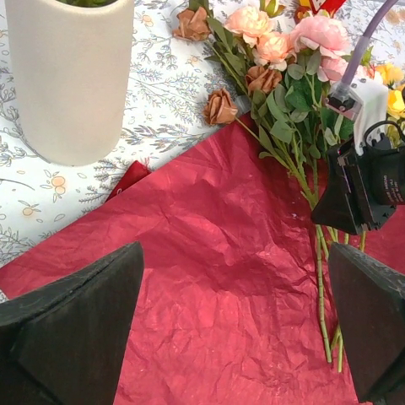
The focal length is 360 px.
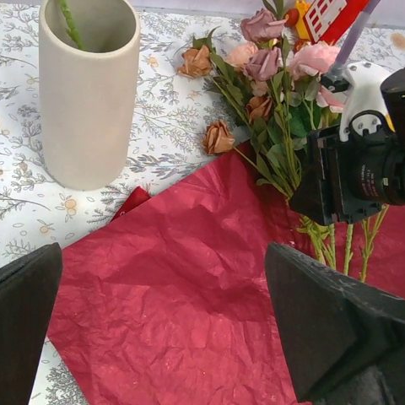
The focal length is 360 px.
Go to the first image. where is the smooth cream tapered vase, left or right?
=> left
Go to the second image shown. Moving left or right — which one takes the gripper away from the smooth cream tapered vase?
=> right
